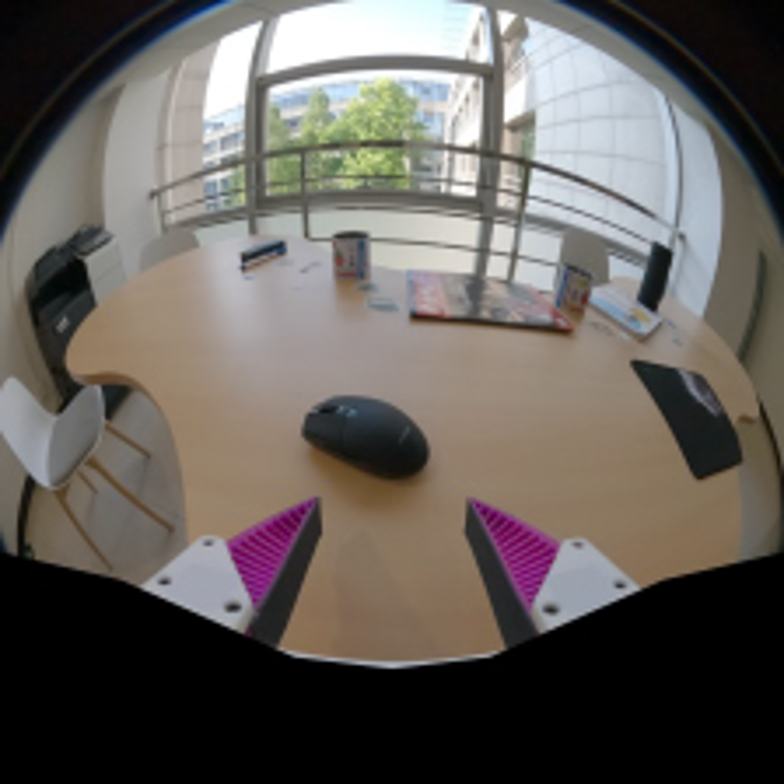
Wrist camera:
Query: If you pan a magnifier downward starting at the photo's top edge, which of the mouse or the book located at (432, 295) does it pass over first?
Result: the book
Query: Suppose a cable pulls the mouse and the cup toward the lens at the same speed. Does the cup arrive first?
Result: no
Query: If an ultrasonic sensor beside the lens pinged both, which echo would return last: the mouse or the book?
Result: the book
